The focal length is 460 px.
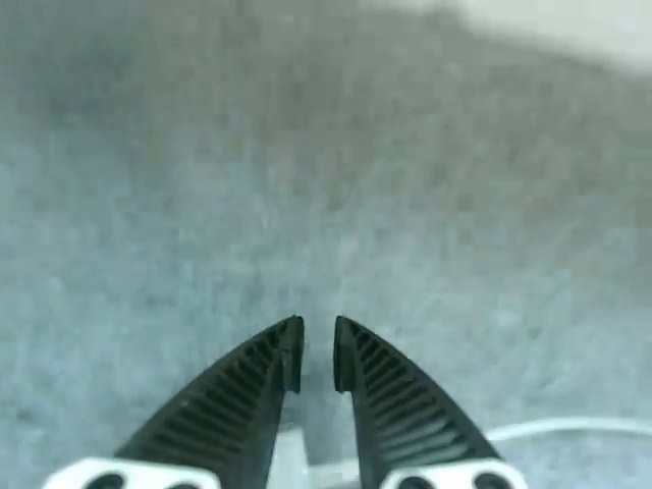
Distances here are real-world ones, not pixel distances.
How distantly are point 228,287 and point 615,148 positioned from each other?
6.02 inches

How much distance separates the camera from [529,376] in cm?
13.9

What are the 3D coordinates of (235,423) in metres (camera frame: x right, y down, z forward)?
(-0.019, 0.033, 0.086)

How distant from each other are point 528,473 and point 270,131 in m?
0.13

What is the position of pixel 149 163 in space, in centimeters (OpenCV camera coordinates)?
(-6.1, -2.6, 14.9)

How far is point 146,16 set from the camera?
17.1 centimetres

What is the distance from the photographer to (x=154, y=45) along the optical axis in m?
0.17

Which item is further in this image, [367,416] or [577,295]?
[577,295]

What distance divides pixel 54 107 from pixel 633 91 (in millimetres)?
219

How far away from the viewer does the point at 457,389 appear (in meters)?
0.14

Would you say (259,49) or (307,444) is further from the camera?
(259,49)

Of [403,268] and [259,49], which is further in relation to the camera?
[259,49]

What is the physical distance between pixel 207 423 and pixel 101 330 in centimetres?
6.0

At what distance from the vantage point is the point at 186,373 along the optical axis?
0.13m

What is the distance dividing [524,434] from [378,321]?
0.171 feet

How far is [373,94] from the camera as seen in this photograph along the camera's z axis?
17.2 centimetres

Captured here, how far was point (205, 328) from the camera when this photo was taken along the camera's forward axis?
0.13m

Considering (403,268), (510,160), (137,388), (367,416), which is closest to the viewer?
(367,416)

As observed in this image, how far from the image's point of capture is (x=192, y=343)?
13.0cm

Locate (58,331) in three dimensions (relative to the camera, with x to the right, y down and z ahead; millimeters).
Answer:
(-77, 24, 126)

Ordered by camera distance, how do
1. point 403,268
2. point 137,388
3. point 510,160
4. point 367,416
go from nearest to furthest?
point 367,416, point 137,388, point 403,268, point 510,160

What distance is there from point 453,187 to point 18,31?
0.16 meters

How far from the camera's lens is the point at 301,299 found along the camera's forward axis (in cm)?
13.9
